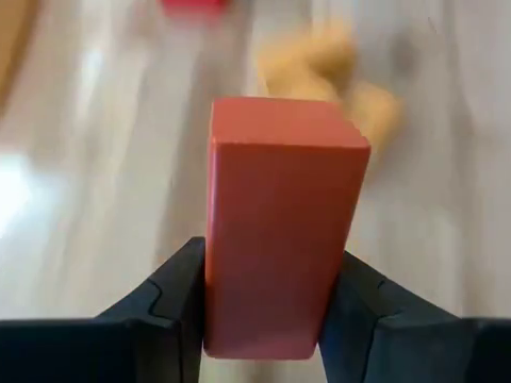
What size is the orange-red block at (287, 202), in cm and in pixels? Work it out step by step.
Physical size ≈ 6.8 cm
Endpoints: (283, 358), (291, 100)
Size in pixels = √((291 - 283)² + (358 - 100)²) = 258 px
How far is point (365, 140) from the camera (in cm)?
6.9
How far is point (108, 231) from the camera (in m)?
0.242
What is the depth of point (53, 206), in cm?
26.1
